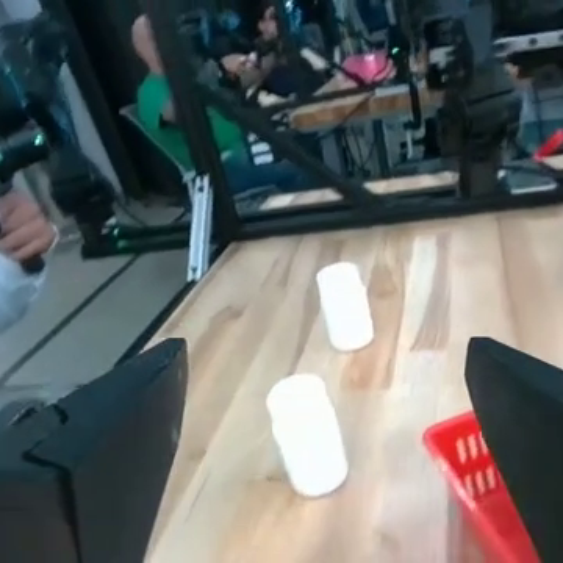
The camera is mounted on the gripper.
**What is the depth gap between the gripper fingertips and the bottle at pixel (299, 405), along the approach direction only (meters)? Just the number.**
0.162

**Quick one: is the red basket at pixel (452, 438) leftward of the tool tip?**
no

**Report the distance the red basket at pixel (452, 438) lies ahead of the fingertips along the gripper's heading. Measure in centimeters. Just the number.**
13.5

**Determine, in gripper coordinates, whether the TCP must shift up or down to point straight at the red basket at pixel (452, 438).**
down

